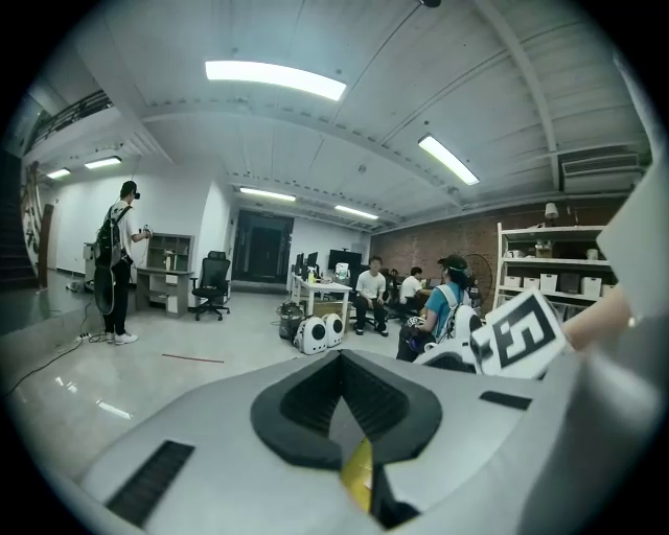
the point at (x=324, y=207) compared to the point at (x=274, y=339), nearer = the point at (x=274, y=339)
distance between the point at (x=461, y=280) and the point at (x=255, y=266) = 4.95 m
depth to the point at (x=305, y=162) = 2.48 m
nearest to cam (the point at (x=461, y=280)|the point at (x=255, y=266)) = the point at (x=461, y=280)
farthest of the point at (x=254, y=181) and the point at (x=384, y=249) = the point at (x=384, y=249)
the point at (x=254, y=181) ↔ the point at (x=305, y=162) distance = 1.39 m
